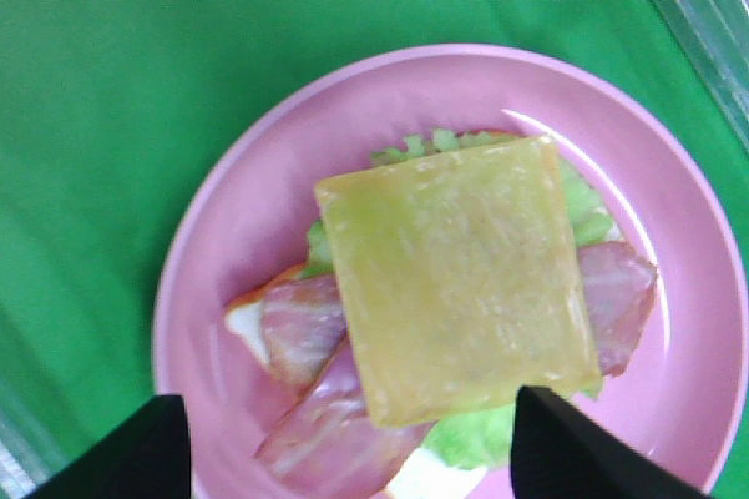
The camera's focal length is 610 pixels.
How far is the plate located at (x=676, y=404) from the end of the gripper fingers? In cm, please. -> 17.5 cm
